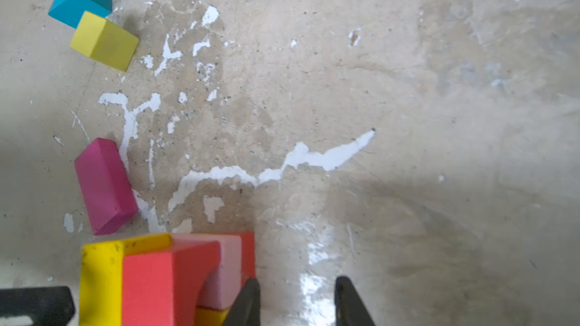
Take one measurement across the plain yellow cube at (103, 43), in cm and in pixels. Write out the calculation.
Actual span ≈ 3.0 cm
Edges: (95, 61), (113, 23)
Apparent span = sqrt((113 - 95)^2 + (61 - 23)^2) = 42 px
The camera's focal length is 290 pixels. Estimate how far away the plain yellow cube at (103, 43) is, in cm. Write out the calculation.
Depth = focal length * actual span / apparent span = 290 * 3.0 / 42 = 20.7 cm
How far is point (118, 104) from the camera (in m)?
0.23
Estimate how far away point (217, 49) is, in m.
0.20
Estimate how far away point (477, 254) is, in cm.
12.3
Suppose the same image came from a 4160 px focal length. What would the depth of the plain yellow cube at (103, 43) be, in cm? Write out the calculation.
Depth = focal length * actual span / apparent span = 4160 * 3.0 / 42 = 297.1 cm
